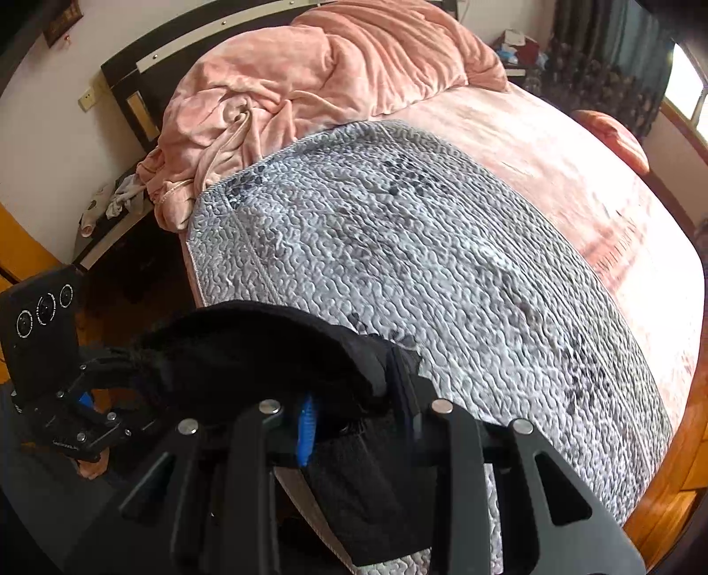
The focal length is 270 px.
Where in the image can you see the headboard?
(132, 89)

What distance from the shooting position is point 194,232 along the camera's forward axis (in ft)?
1.976

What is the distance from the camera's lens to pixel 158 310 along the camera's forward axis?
1.072 m

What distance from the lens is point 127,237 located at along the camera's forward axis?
2.745 ft

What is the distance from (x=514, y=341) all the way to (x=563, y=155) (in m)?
0.786

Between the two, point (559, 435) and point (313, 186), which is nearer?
point (559, 435)

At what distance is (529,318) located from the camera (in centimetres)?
44.6

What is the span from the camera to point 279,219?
1.945ft

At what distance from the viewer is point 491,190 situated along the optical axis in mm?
593

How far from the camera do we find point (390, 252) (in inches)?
21.02

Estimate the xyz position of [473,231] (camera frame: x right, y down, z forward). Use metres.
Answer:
(0.262, -0.129, 0.542)

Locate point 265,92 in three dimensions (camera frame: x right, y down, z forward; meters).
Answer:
(-0.220, -0.497, 0.520)

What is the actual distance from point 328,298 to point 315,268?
2.85 inches

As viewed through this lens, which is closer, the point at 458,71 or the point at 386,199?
the point at 386,199

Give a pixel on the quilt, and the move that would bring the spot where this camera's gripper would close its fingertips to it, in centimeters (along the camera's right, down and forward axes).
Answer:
(442,265), offset (17.4, -8.7, 38.4)

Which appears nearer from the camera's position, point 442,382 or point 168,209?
point 442,382

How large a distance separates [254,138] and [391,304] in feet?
1.663

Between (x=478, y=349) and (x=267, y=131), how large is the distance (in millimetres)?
673

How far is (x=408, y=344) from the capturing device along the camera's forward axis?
45.5cm
